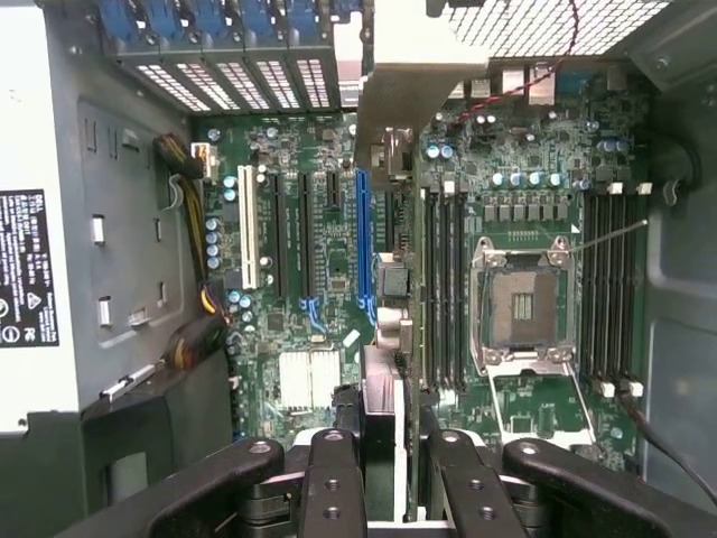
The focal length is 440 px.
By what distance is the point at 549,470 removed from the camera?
0.093 meters

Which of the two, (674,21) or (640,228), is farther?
(640,228)

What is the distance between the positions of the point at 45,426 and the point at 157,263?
10.7cm

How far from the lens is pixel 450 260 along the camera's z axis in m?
0.321

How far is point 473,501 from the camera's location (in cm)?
7.9

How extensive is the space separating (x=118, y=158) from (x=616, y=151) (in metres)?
0.323

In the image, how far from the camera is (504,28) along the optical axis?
0.235 metres

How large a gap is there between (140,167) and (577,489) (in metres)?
0.249

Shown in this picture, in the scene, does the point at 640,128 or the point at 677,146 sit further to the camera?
the point at 640,128

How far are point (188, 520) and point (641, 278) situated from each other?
343 millimetres

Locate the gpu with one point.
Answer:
[387,336]

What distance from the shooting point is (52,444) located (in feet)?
0.605

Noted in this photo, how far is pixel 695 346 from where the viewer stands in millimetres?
279

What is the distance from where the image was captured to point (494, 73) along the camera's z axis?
0.291 metres

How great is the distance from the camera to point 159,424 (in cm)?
21.3

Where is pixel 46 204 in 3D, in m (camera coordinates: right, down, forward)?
(-0.126, -0.028, 0.176)

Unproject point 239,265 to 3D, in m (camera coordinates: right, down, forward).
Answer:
(-0.086, -0.007, 0.322)

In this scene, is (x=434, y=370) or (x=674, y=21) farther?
(x=434, y=370)
